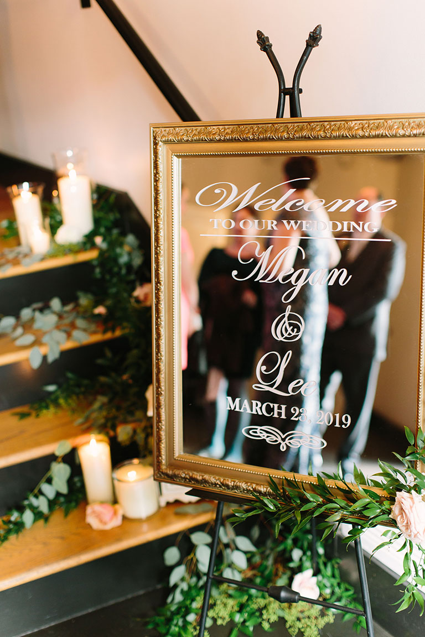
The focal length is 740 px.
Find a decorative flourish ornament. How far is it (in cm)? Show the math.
Location: (284, 437)
Opposite edges: (242, 431), (325, 444)
Size in pixels = √((325 - 242)² + (444 - 431)²) = 84 px
Real size ≈ 14.5 cm
Depth = focal length × real size / size in pixels = 740 × 14.5 / 84 = 127.7 cm
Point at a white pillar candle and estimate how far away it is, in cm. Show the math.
Location: (97, 470)
Opposite edges: (92, 437), (100, 501)
Size in pixels = √((100 - 92)² + (501 - 437)²) = 64 px
Real size ≈ 14.5 cm
Depth = focal length × real size / size in pixels = 740 × 14.5 / 64 = 167.7 cm
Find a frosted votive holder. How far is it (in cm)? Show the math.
Location: (135, 489)
Opposite edges: (127, 460), (144, 517)
Size in pixels = √((144 - 127)² + (517 - 460)²) = 59 px
Real size ≈ 13.2 cm
Depth = focal length × real size / size in pixels = 740 × 13.2 / 59 = 165.6 cm
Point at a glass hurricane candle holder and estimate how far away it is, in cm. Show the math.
Location: (74, 191)
Opposite edges: (68, 147), (80, 239)
Size in pixels = √((80 - 68)² + (239 - 147)²) = 93 px
Real size ≈ 22.9 cm
Depth = focal length × real size / size in pixels = 740 × 22.9 / 93 = 182.2 cm
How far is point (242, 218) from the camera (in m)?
1.240
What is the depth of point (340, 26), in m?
1.357
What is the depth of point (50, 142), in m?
2.223
